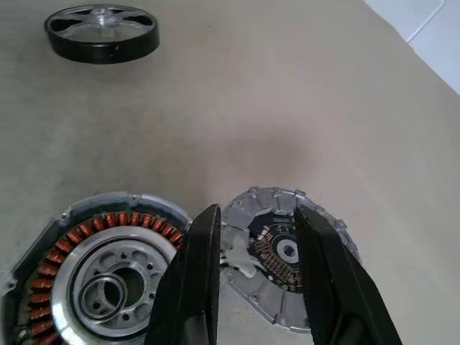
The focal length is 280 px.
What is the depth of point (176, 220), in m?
0.149
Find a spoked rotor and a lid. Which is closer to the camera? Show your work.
Spoked rotor: at (100, 33), depth ≈ 22.6 cm
Lid: at (288, 273), depth ≈ 14.7 cm
Comparison: 14.7 < 22.6
Answer: lid
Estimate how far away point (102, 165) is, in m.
0.178
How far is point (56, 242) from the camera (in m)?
0.129
